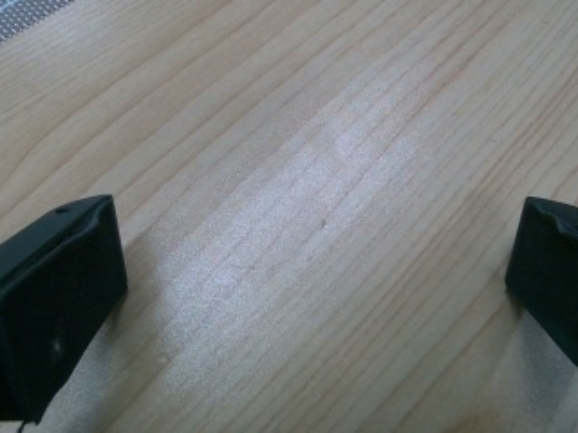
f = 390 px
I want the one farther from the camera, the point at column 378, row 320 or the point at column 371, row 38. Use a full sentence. For the point at column 378, row 320 versus the point at column 371, row 38, the deeper object is the point at column 371, row 38.
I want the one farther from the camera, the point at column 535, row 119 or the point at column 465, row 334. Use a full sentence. For the point at column 535, row 119 versus the point at column 465, row 334, the deeper object is the point at column 535, row 119.
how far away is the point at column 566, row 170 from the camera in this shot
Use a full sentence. As far as I can tell, the point at column 566, row 170 is 110 mm from the camera.
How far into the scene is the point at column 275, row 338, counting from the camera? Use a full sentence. The distance from the camera to the point at column 275, row 338 is 92 mm.
